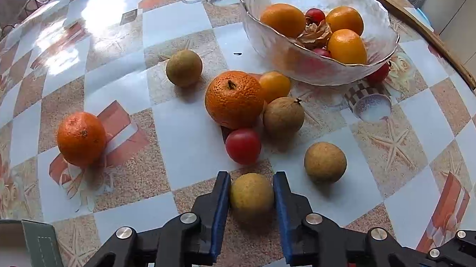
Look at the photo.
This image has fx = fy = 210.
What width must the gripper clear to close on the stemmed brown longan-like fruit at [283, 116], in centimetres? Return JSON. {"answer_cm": 2.6}
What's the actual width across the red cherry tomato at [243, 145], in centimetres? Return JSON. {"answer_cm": 2.1}
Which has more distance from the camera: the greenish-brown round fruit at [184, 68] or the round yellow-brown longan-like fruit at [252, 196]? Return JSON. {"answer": "greenish-brown round fruit"}
